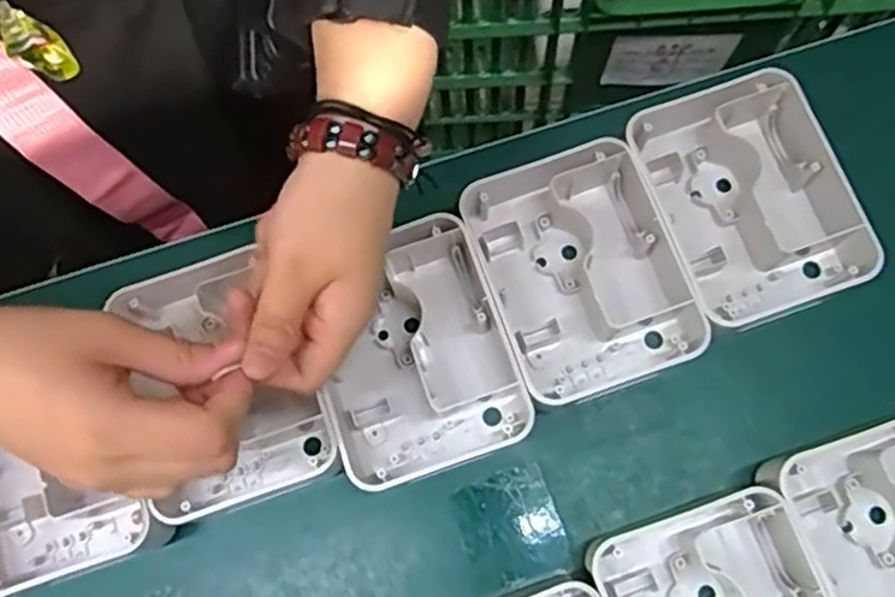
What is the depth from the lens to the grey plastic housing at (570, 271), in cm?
41.3
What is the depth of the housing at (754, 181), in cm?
41.4
